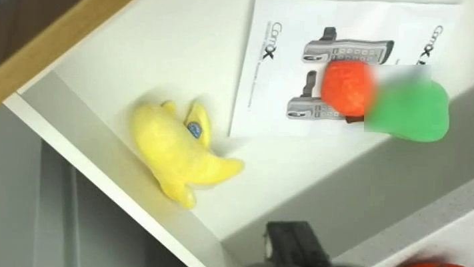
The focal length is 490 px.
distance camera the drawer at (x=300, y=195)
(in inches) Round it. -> About 24 in.
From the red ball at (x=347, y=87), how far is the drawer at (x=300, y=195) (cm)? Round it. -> Close to 16 cm.
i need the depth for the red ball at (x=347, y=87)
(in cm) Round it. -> 49 cm, roughly.
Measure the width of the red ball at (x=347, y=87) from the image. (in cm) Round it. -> I'd estimate 5 cm.
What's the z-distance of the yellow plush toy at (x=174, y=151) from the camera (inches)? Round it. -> 19 in or so.
